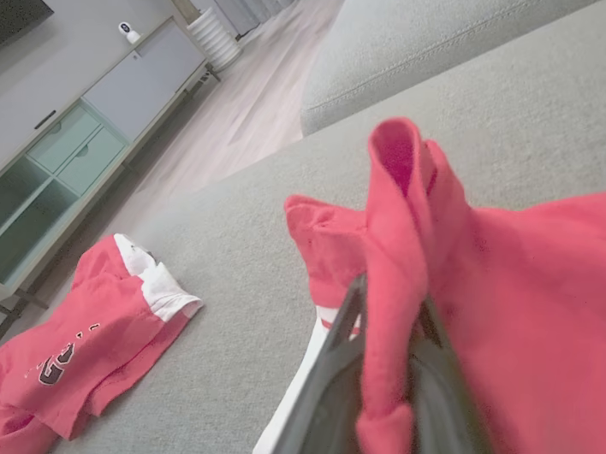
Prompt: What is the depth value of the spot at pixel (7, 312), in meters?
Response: 2.201m.

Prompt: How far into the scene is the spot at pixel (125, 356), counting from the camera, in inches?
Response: 12.3in.

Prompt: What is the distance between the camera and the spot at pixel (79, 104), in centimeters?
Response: 238.8cm.

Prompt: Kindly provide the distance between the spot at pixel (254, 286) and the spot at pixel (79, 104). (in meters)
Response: 2.456m.

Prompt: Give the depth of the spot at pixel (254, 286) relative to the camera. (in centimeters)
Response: 28.4cm.

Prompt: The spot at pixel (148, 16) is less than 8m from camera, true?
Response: Yes.

